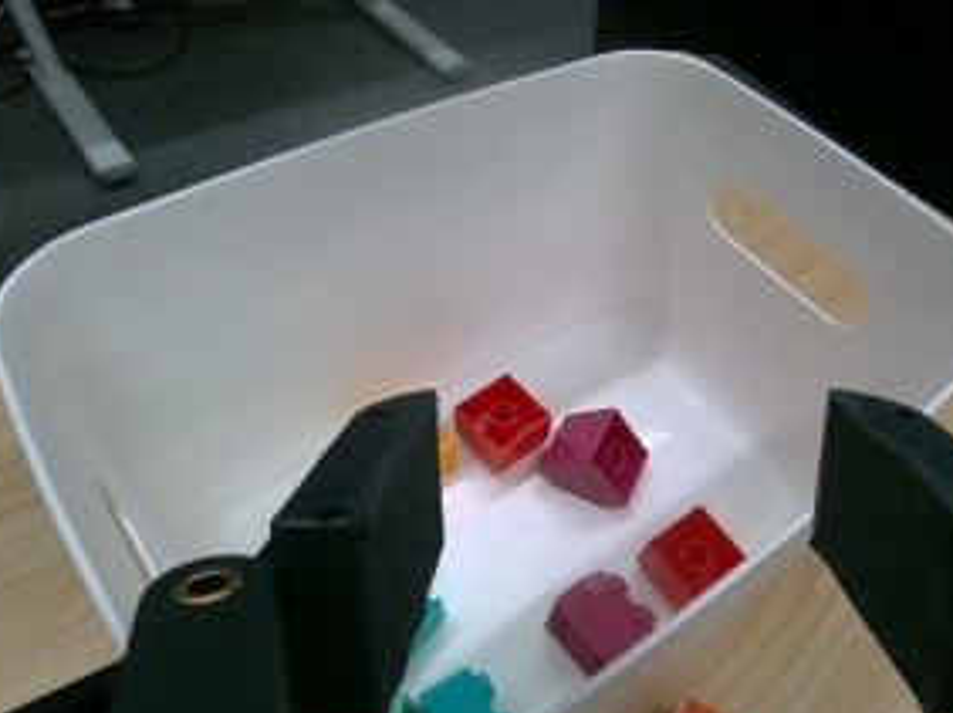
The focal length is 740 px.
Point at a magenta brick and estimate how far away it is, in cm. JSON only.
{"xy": [596, 457], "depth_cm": 31.3}
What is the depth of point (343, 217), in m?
0.256
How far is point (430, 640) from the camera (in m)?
0.286
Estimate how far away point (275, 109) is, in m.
1.531
